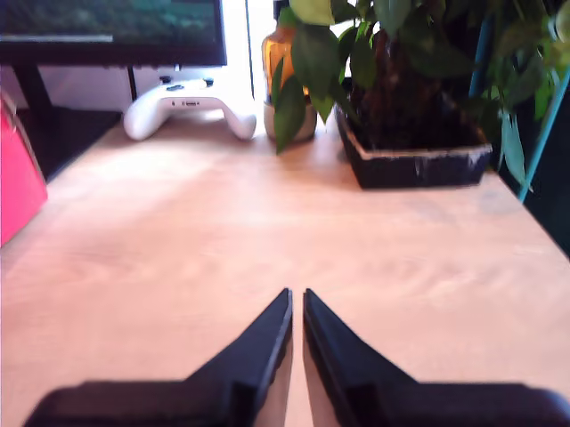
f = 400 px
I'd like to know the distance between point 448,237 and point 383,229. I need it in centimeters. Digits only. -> 5.2
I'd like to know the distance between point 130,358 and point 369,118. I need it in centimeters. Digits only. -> 31.1
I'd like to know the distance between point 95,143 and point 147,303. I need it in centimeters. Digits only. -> 28.7
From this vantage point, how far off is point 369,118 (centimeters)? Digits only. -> 42.0
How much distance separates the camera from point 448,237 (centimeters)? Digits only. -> 33.0
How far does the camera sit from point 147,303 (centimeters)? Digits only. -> 27.6
